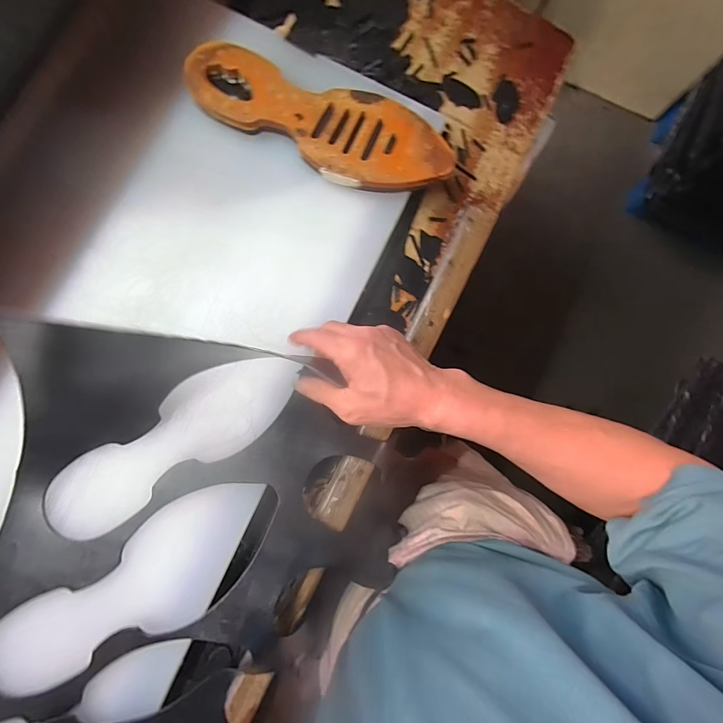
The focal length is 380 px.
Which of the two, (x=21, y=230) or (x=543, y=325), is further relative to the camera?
(x=543, y=325)

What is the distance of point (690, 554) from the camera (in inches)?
9.22

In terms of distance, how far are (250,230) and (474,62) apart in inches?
14.51

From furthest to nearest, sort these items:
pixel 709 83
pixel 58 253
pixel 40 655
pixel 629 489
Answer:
pixel 709 83 > pixel 58 253 > pixel 40 655 > pixel 629 489

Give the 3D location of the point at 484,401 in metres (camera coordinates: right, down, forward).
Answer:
(0.100, 0.033, 0.307)

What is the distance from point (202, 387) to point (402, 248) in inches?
10.93

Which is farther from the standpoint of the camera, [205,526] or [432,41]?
[432,41]

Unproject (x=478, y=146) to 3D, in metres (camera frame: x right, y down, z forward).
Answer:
(0.149, -0.273, 0.477)

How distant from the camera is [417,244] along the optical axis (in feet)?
1.488

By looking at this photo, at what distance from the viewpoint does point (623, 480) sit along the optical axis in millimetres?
293

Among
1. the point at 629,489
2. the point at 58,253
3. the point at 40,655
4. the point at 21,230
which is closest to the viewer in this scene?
the point at 629,489

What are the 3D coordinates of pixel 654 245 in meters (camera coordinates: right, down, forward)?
(1.012, -0.401, 1.295)

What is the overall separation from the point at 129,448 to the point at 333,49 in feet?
1.663

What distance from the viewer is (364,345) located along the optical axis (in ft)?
1.011

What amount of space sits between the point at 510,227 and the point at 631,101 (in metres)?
0.571

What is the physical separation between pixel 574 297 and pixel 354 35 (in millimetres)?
1332

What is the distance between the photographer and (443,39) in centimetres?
48.4

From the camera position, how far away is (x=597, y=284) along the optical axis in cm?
142.6

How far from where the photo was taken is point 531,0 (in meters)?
1.274

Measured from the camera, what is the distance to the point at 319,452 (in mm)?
382

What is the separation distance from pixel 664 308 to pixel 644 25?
2.985 feet

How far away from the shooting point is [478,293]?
165.6 cm

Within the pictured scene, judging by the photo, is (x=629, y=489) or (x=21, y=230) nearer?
(x=629, y=489)
